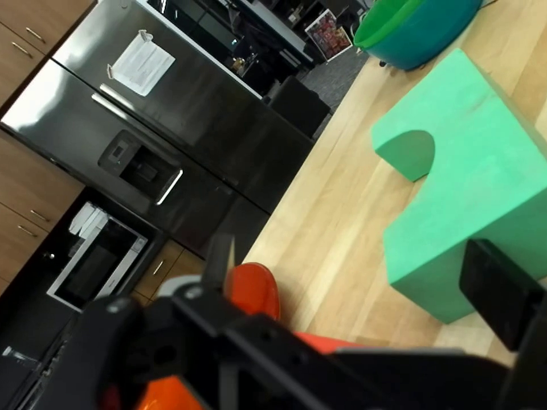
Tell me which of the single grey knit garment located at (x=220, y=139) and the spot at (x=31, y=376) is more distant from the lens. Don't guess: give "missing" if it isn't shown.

missing

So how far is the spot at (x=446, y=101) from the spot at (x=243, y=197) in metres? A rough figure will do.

1.85 m

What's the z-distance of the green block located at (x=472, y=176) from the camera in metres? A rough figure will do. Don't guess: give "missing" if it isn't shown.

0.17 m

